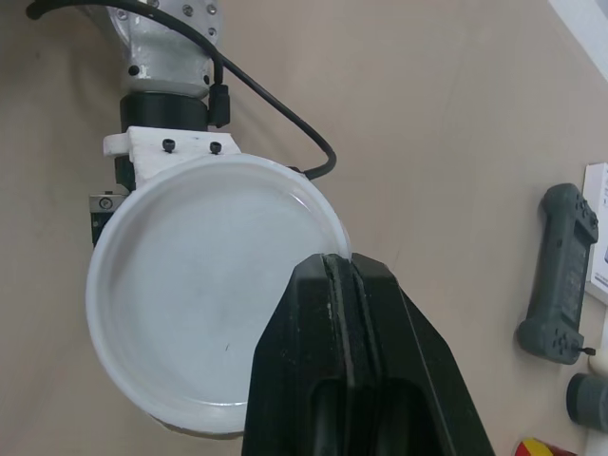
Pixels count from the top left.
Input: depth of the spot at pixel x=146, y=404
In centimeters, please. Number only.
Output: 8.9
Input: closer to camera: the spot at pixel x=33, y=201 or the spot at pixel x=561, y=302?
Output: spot at pixel x=33, y=201
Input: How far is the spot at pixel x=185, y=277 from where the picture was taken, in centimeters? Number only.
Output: 10.1
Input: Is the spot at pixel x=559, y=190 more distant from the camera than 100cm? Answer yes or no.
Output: No.
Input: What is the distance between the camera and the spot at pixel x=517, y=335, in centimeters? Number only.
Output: 45.4
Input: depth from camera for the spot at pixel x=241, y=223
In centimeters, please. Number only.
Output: 10.4
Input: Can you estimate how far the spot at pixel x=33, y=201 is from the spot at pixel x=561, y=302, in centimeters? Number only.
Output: 54.8
